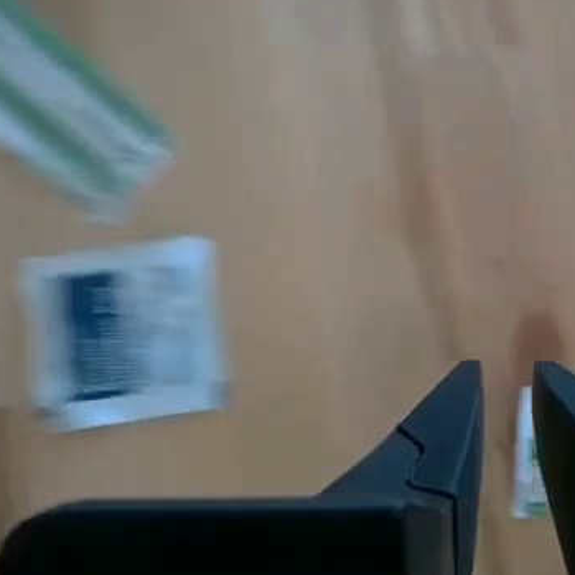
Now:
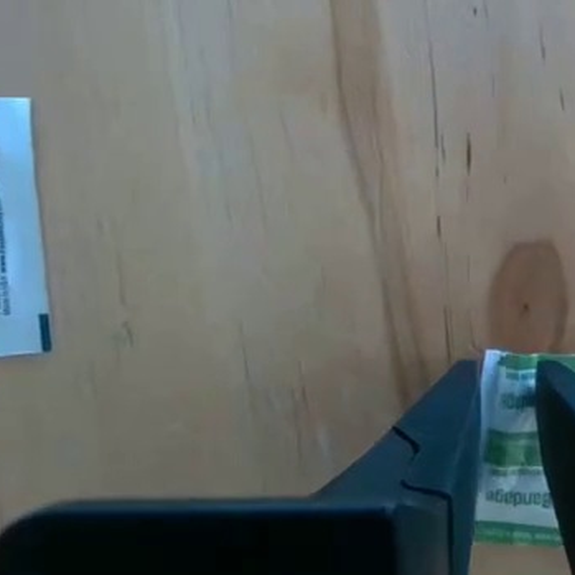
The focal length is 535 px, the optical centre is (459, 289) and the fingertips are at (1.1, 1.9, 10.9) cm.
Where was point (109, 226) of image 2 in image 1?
[261, 317]
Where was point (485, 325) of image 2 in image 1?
[512, 370]
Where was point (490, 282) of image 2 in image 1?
[512, 340]
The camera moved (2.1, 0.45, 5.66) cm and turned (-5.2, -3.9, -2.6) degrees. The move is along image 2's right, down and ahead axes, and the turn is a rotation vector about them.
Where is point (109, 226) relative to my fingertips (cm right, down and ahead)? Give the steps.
Match in image 1: (261, 317)
Lens distortion: small
Corrected for the turn = (261, 317) rotated by (5.2, 3.9, 2.6) degrees = (301, 260)
Disparity in x = 301 - 109 = 192 px
Pixels from centre = 301 - 459 = -158 px
Depth = (focal length · move right - pixels from centre · move ahead) / disparity = (535 · 2.1 - (-158) · 5.66) / 192 = (1123.5 - (-894.28)) / 192 = 2017.78 / 192 = 10.5 cm
Right of the camera = (x - centre x) · depth / focal length = (109 - 459) · 10.5 / 535 = -6.9 cm
Down from the camera = (y - centre y) · depth / focal length = (226 - 289) · 10.5 / 535 = -1.2 cm
From the fingertips = (right, down, depth) - fingertips = (-6.9, -1.2, 10.5) - (1.1, 1.9, 10.9) = (-8.0, -3.1, -0.4) cm
If I closed now, would that point be between the fingertips? no
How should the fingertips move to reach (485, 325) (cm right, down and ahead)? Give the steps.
Match in image 1: (512, 370)
Lens distortion: small
Corrected for the turn = (512, 370) rotated by (5.2, 3.9, 2.6) degrees = (546, 325)
Disparity in x = 546 - 485 = 61 px
Pixels from centre = 546 - 459 = 87 px
Depth = (focal length · move right - pixels from centre · move ahead) / disparity = (535 · 2.1 - 87 · 5.66) / 61 = (1123.5 - 492.42) / 61 = 631.08 / 61 = 10.3 cm
Right of the camera = (x - centre x) · depth / focal length = (485 - 459) · 10.3 / 535 = 0.5 cm
Down from the camera = (y - centre y) · depth / focal length = (325 - 289) · 10.3 / 535 = 0.7 cm
From the fingertips = (right, down, depth) - fingertips = (0.5, 0.7, 10.3) - (1.1, 1.9, 10.9) = (-0.6, -1.2, -0.6) cm
If I closed now, would that point be between the fingertips? maybe
